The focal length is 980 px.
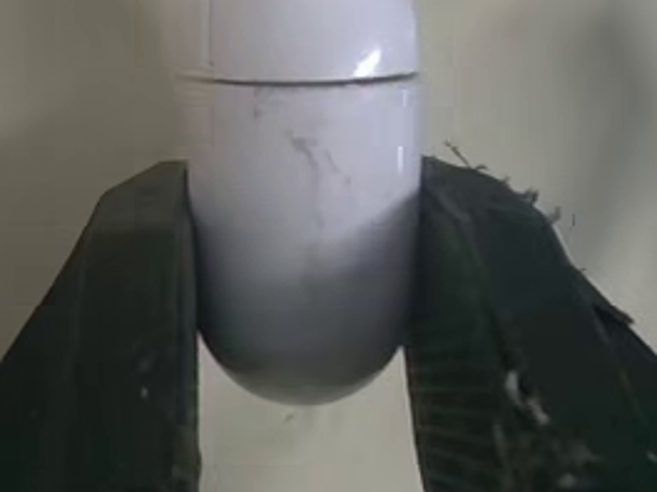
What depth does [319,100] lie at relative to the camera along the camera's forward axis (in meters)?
0.077

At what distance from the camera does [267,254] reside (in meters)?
0.080

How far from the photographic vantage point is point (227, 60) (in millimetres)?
78

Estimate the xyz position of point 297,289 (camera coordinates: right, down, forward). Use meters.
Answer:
(-0.003, 0.003, 0.080)

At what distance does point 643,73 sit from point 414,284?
322mm

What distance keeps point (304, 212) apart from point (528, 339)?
0.020 meters

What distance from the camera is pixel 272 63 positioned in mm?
77

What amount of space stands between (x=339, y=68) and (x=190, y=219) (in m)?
0.018

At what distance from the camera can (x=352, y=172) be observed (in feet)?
0.259

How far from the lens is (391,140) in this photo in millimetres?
81

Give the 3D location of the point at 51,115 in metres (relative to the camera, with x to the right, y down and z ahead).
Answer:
(-0.033, -0.015, 0.112)

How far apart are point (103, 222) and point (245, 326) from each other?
0.015 m

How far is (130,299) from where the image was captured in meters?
0.070

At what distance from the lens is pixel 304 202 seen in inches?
3.09

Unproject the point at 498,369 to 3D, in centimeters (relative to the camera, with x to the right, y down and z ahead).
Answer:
(1.1, 0.8, 6.9)

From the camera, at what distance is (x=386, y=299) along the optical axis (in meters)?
0.084
